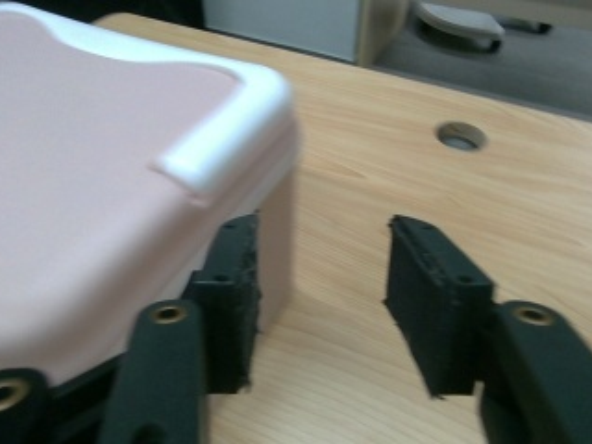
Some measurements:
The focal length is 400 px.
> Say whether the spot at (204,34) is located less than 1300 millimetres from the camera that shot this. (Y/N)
Y
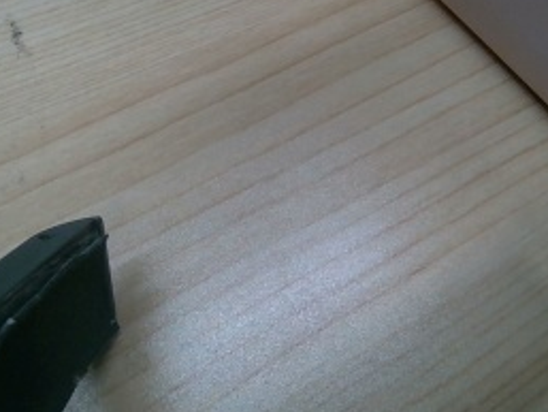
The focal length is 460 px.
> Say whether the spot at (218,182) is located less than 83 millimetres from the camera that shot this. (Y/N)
N
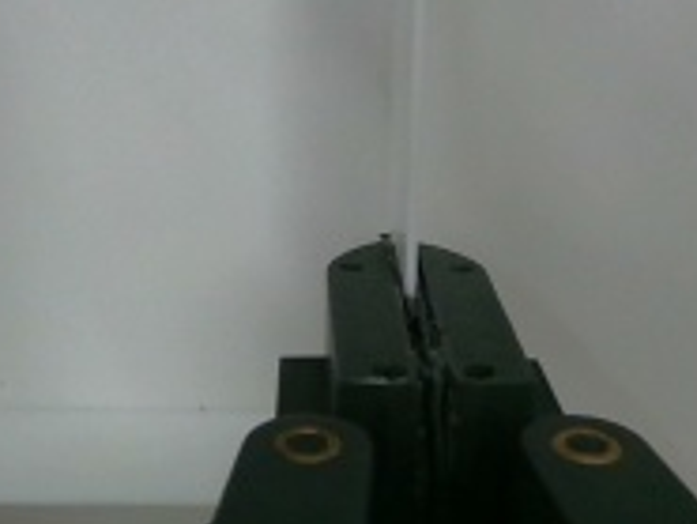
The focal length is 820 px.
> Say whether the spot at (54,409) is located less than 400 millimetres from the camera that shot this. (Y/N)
Y
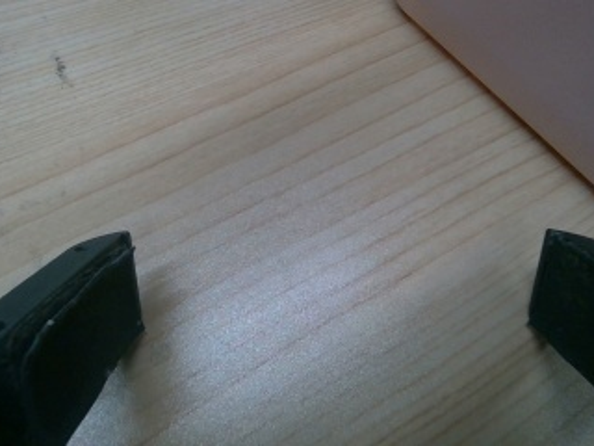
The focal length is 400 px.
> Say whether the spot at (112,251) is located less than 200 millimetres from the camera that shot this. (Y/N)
Y
